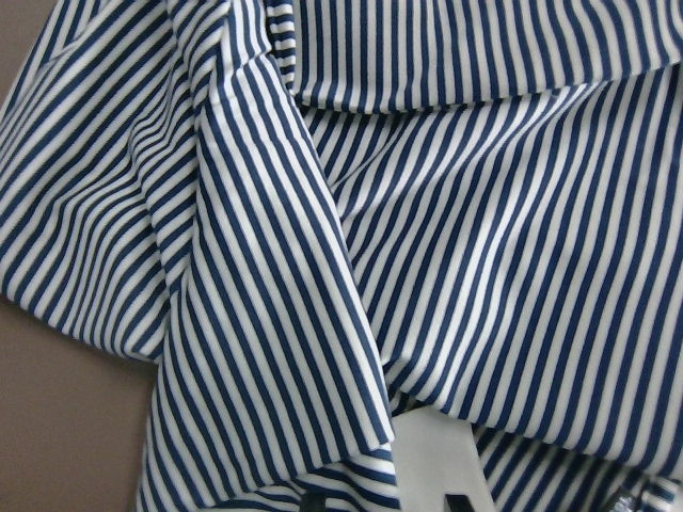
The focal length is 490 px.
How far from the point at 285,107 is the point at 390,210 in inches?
2.20

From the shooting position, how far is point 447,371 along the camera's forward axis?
170 millimetres

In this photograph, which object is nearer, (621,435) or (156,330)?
(621,435)

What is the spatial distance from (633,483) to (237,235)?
0.158 metres

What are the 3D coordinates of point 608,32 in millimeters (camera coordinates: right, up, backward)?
(97, 81, -178)

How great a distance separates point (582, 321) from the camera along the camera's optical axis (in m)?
0.173

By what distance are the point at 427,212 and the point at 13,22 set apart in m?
0.210

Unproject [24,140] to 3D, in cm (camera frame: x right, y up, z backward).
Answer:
(-12.6, 4.5, -19.5)

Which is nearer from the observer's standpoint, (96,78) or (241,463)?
(241,463)

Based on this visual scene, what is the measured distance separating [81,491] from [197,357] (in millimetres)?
74

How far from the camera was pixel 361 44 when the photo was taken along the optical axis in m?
0.200

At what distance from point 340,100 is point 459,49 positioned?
0.050 meters

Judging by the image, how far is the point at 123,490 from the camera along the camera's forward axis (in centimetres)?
18.4

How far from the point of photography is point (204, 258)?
0.558 feet

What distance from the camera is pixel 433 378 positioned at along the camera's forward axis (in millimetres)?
169

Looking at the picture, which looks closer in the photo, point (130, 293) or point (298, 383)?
point (298, 383)

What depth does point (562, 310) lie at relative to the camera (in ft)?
0.574

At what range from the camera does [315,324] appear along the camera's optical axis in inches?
6.45

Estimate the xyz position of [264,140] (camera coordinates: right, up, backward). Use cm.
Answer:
(-2.9, 4.2, -18.0)

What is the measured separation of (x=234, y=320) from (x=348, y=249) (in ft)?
0.166

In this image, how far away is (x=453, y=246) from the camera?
17.8cm
